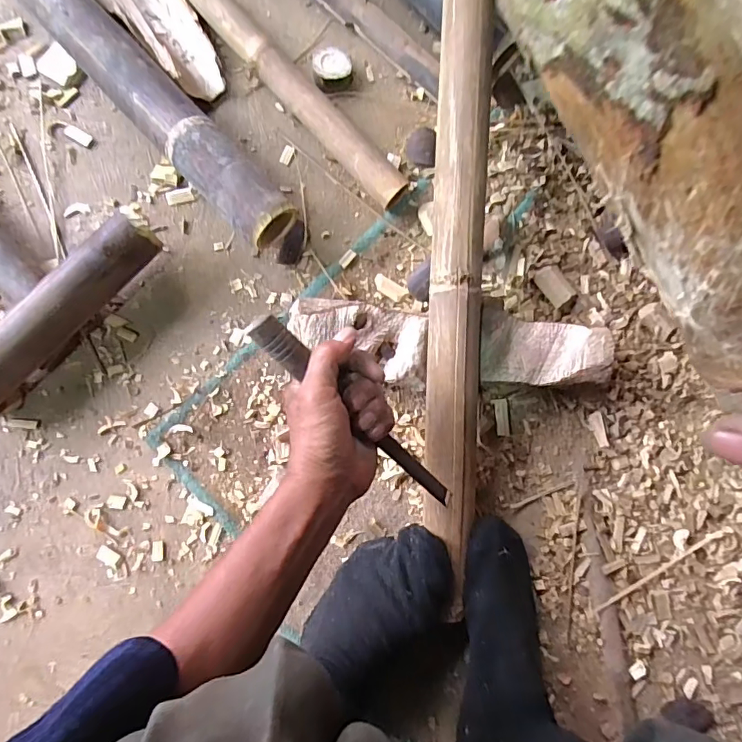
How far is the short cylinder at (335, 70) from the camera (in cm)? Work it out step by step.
Edge pixels: (331, 46), (331, 93)
Physical size ≈ 5.7 cm
Size in the image = 93 - 46 = 47 px
Focal length ≈ 480 px
Depth = focal length × physical size / size in the image = 480 × 5.7 / 47 = 58.2 cm
